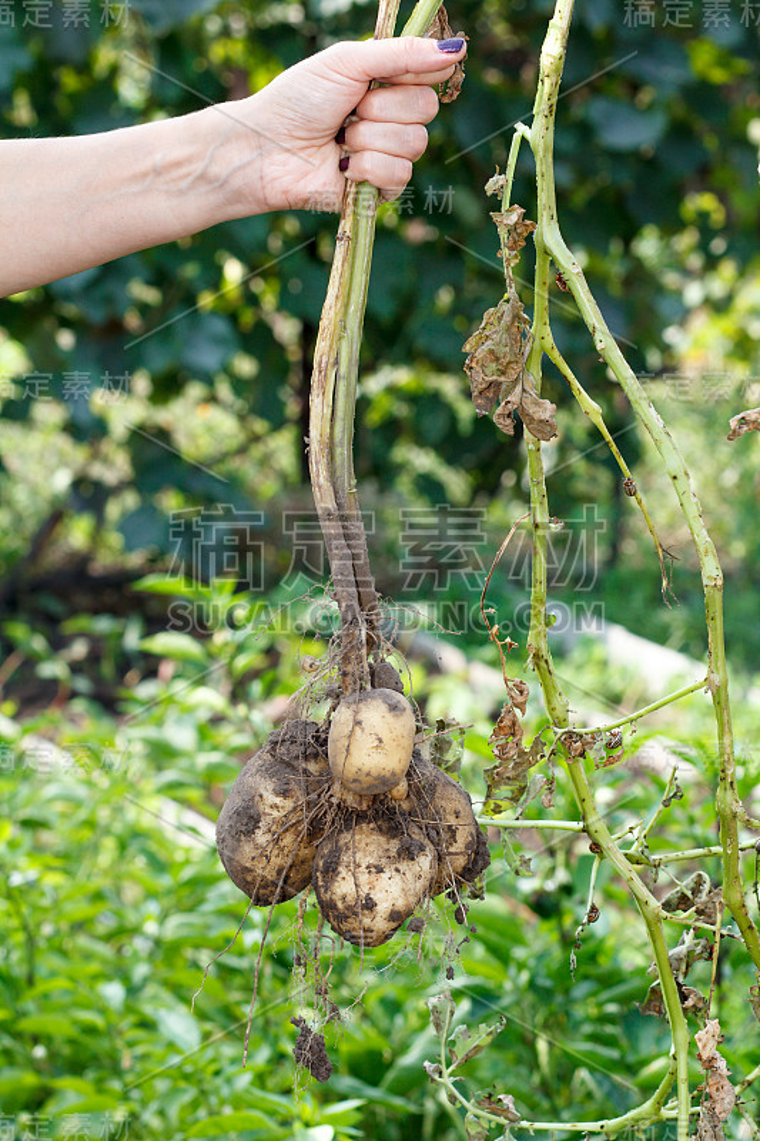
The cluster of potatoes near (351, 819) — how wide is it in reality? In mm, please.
About 116 millimeters.
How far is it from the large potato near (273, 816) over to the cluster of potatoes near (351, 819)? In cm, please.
It comes to 3.4 centimeters.
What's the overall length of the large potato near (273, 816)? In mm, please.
It measures roughly 81 millimeters.
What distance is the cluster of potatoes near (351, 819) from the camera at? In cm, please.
Approximately 71.4 centimeters.
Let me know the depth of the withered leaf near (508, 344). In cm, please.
It's roughly 65.1 centimeters from the lens.
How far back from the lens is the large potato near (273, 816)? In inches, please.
It's about 28.0 inches away.
